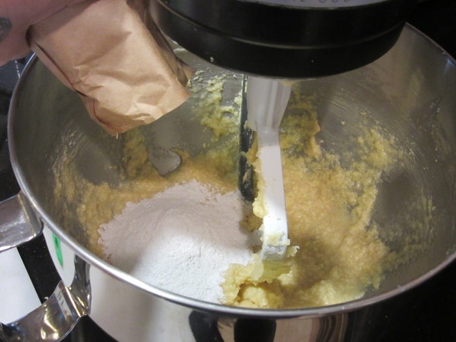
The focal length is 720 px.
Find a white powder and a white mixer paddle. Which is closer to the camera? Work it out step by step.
White powder: pixel (180, 239), depth ≈ 44.7 cm
White mixer paddle: pixel (270, 159), depth ≈ 39.9 cm
Compare the depths: 39.9 < 44.7
Closer: white mixer paddle
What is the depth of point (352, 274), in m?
0.444
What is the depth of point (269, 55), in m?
0.272
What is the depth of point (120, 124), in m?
0.332
